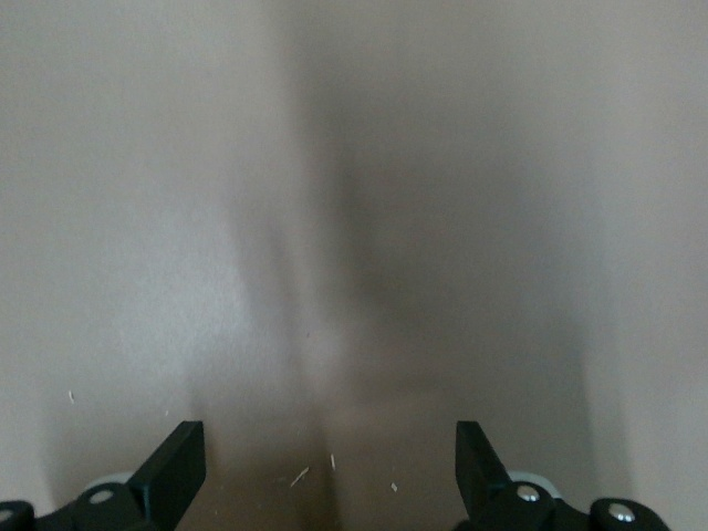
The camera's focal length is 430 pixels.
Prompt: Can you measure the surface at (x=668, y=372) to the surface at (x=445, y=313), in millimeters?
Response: Close to 180 millimeters.

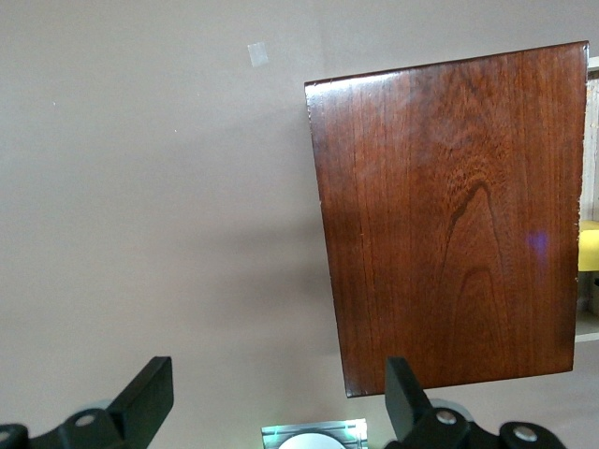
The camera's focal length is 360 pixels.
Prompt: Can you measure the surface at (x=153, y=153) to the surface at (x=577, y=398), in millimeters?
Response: Close to 845 millimeters.

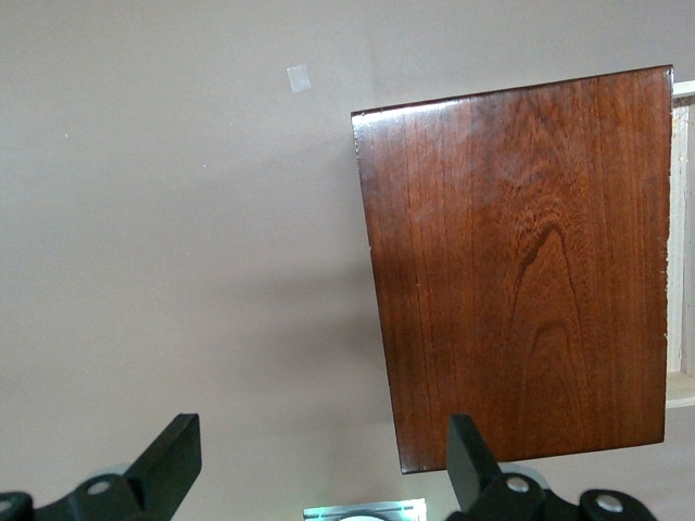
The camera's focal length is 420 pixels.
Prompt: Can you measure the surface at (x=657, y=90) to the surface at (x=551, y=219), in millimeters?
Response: Close to 126 millimeters.

